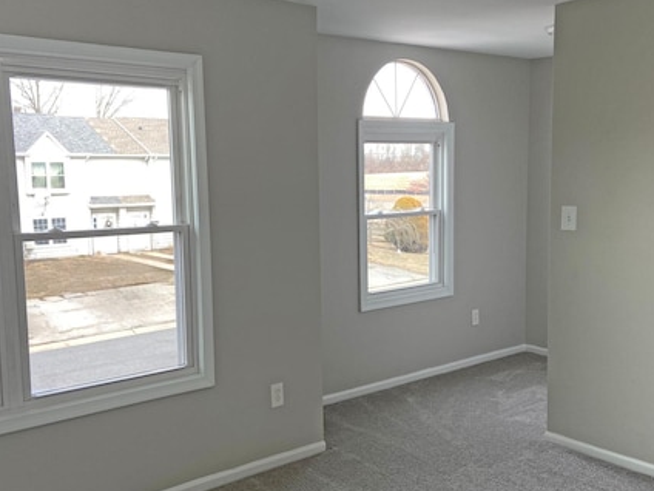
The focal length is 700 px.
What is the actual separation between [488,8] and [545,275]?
2.47 metres

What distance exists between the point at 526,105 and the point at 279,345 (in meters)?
3.06

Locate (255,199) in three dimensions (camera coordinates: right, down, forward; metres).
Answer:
(-0.34, -0.22, 3.38)

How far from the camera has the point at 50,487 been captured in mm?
2822

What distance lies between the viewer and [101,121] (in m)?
2.95

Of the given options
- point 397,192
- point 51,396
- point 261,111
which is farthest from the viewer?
point 397,192

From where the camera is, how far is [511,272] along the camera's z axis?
553 cm

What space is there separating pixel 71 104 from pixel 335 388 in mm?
2465

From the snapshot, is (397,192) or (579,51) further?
(397,192)

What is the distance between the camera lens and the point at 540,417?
416 cm

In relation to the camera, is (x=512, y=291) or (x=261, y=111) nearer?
(x=261, y=111)

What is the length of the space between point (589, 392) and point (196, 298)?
205 cm

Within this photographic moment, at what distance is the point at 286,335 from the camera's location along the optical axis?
3550 mm

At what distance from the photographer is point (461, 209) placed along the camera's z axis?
16.7ft

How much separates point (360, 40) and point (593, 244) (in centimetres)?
192

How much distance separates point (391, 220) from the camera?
4.79m

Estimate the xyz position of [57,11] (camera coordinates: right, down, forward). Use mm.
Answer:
(-1041, -903, 2740)

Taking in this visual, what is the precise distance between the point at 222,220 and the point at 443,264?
2249 millimetres

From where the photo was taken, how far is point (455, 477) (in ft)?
11.0

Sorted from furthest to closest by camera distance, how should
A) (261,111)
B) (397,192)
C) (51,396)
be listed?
(397,192)
(261,111)
(51,396)

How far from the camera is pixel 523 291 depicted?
5.63 metres

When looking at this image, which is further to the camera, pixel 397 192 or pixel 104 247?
pixel 397 192

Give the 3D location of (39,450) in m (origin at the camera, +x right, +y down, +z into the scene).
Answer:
(-1.16, 0.82, 2.79)
